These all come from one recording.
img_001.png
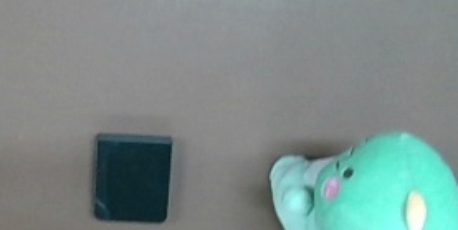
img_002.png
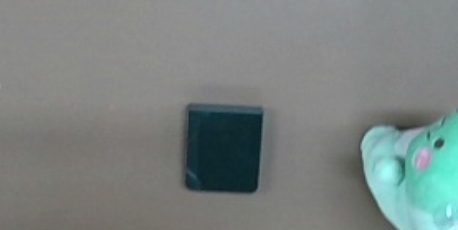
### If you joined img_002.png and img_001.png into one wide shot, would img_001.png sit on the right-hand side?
yes

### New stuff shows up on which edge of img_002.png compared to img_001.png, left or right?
left

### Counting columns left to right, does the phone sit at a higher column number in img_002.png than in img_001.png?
yes

